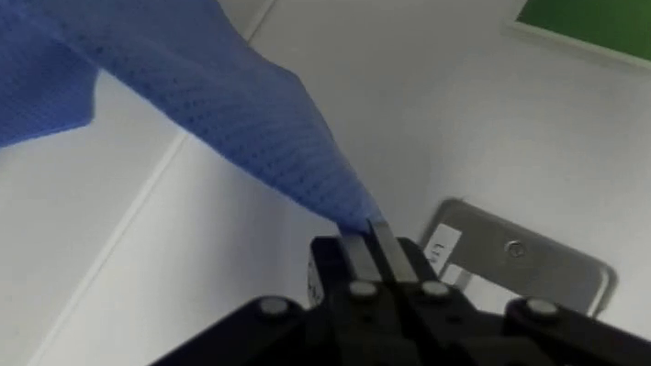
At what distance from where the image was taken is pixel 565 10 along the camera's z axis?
37.6 cm

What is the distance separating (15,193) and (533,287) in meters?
0.25

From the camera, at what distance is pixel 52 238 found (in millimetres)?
361

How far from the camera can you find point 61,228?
36.4 cm

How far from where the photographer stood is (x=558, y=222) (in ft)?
1.09

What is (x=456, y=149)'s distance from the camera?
1.192 ft

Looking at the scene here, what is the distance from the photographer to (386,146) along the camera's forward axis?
1.243ft

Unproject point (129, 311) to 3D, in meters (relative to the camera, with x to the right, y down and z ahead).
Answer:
(-0.115, 0.075, 0.384)

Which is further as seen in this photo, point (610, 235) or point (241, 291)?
point (241, 291)

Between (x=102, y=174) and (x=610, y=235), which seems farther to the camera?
(x=102, y=174)

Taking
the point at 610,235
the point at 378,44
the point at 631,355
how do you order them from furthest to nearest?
the point at 378,44, the point at 610,235, the point at 631,355

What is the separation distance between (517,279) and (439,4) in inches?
6.73

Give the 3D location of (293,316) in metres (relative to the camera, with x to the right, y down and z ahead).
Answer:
(-0.006, 0.024, 0.121)

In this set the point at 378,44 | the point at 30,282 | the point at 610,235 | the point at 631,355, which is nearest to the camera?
the point at 631,355

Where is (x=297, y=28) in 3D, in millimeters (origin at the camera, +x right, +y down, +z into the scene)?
(-18, -98, 429)

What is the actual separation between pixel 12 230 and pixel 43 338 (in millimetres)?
86

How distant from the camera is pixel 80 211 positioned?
371 millimetres

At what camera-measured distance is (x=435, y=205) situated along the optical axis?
0.35 m

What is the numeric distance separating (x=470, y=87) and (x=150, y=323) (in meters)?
0.22

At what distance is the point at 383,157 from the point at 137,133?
142 millimetres

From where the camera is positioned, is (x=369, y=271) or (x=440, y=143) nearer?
(x=369, y=271)

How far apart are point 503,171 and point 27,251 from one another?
9.99 inches

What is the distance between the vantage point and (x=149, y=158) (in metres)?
0.40
